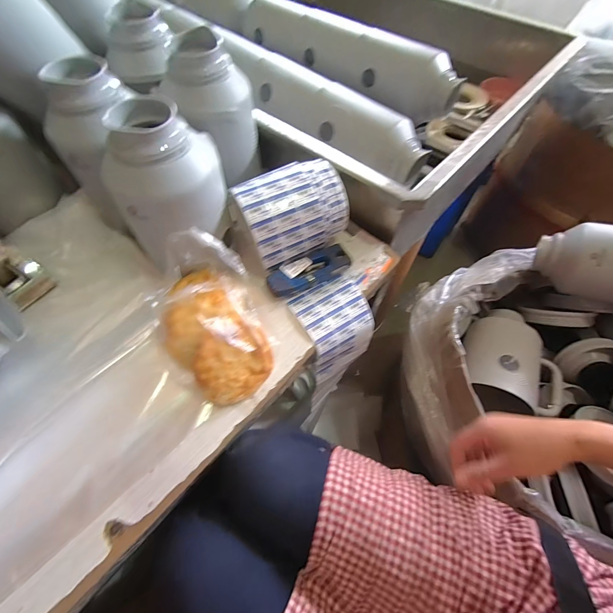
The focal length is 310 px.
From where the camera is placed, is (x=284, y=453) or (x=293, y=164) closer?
(x=284, y=453)

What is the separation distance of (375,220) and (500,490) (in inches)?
17.58

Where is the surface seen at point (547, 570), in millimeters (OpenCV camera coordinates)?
(248, 271, 320)

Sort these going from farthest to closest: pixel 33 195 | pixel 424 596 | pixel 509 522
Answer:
pixel 33 195
pixel 509 522
pixel 424 596

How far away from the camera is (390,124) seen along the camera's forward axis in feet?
1.772

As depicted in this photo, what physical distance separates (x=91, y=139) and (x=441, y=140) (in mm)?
643

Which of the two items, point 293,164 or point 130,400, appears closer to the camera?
point 130,400

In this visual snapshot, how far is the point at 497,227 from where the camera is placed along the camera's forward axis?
51.78 inches

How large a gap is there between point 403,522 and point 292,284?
317 millimetres

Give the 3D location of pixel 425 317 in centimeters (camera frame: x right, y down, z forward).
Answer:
(24.8, 2.2, 64.8)

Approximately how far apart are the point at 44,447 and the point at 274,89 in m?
0.670

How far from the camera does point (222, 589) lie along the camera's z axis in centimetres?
32.8

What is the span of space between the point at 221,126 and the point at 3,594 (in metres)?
0.569

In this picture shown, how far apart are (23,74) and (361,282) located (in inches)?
19.70

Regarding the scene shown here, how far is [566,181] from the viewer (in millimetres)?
997

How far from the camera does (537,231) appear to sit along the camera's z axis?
1117mm

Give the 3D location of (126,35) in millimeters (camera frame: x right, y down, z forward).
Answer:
(-264, -398, 458)

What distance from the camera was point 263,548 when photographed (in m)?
0.342

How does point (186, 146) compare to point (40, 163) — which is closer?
point (186, 146)

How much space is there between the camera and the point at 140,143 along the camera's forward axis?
324 mm

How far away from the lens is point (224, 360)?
37.1cm

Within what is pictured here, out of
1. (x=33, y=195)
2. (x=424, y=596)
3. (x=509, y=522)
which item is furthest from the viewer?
(x=33, y=195)

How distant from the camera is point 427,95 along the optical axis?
2.036 ft
